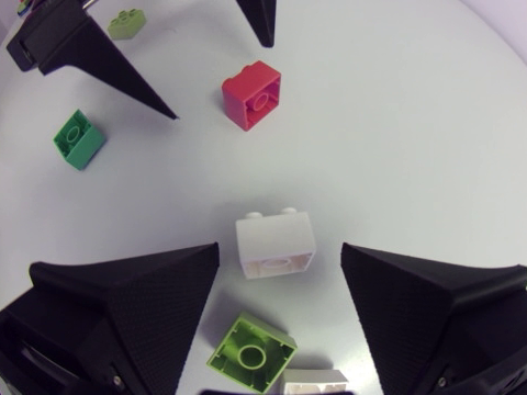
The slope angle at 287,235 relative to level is 13°.
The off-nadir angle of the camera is 17°.
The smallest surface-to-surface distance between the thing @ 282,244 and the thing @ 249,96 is 5.9 cm.
